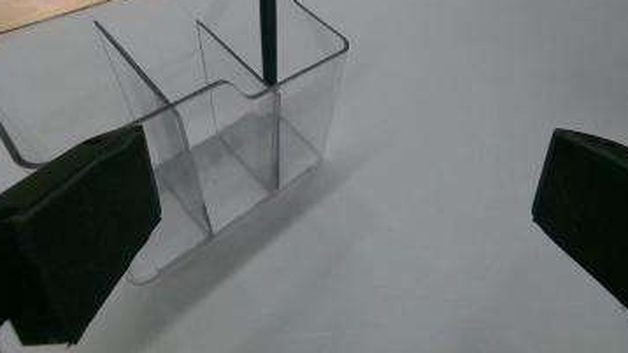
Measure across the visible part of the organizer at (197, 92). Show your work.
Physical size ≈ 11.4 cm
Edge pixels: (114, 0), (252, 210)
Apparent size = √((252 - 114)² + (210 - 0)²) = 251 px
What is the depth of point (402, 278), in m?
0.20
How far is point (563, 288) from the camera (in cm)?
21.0
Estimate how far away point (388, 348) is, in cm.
18.3
